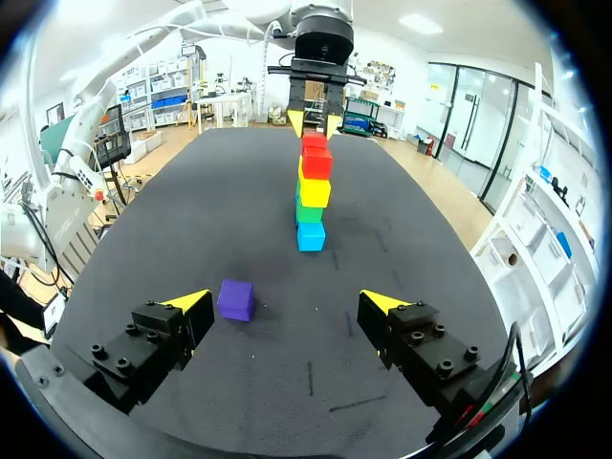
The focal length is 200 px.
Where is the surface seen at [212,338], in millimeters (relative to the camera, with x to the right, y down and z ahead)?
(-79, 116, 165)

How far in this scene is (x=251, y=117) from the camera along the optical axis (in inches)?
146.29

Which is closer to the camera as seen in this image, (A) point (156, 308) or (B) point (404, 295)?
(A) point (156, 308)

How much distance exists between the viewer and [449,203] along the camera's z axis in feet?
6.853

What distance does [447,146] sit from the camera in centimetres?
338.7

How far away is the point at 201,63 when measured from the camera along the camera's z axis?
2841mm

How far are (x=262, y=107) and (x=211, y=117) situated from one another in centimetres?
107.5

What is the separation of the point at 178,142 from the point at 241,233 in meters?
3.232

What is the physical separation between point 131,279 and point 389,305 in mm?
283

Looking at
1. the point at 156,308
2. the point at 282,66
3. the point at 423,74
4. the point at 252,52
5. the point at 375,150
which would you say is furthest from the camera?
the point at 423,74

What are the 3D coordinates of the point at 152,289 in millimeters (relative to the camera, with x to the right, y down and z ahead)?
(-170, 81, 193)

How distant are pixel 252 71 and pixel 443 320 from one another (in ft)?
14.370

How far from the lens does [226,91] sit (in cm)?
210.0

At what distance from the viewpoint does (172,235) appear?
263mm

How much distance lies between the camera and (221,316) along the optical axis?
186mm

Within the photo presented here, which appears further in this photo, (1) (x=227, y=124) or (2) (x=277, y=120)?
(2) (x=277, y=120)

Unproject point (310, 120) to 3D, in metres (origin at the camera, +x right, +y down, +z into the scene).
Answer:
(0.333, -1.921, 3.479)

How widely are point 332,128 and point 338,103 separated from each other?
39 mm

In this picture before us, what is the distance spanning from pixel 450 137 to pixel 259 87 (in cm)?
429.7

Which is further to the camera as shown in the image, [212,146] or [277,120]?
[277,120]

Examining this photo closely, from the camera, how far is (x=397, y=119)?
4.026 meters

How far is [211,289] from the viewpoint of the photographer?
8.25 inches

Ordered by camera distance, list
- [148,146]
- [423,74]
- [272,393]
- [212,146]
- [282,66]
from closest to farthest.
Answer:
1. [272,393]
2. [282,66]
3. [212,146]
4. [148,146]
5. [423,74]
